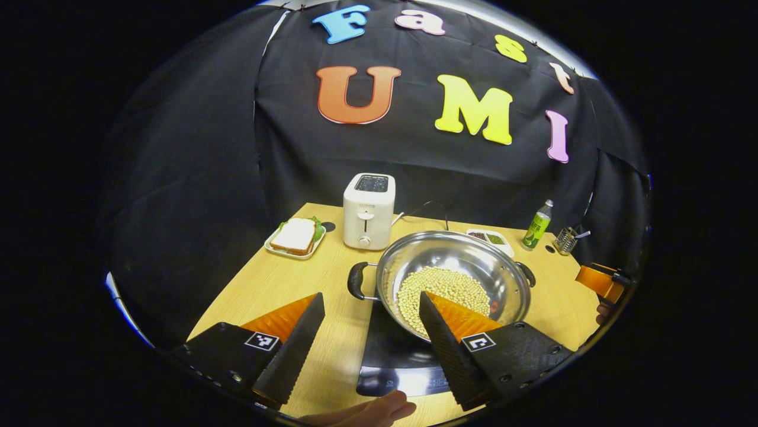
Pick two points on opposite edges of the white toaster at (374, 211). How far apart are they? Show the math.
True size ~ 12.0 cm
Endpoints: (343, 209), (394, 213)
Size in the image = sqrt((394 - 343)**2 + (213 - 209)**2) = 51 px
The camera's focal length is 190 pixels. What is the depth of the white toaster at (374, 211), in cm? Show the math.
Distance = focal length * true size / size in the image = 190 * 12.0 / 51 = 44.7 cm
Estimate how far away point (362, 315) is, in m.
0.311
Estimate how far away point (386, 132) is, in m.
0.641
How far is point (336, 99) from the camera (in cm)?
56.3
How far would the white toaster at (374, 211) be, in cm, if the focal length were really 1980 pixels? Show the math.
Distance = focal length * true size / size in the image = 1980 * 12.0 / 51 = 465.9 cm
